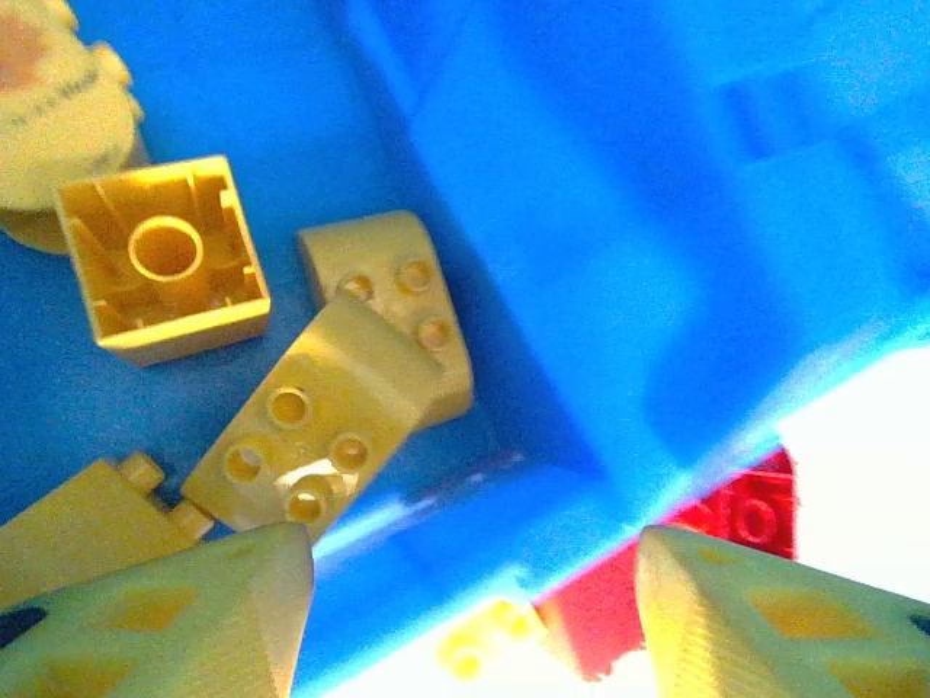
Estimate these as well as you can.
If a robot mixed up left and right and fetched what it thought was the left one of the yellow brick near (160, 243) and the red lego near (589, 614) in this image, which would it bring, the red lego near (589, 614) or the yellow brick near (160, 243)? The red lego
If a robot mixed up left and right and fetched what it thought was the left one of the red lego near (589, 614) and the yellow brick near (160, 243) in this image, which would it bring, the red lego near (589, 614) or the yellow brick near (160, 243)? The red lego
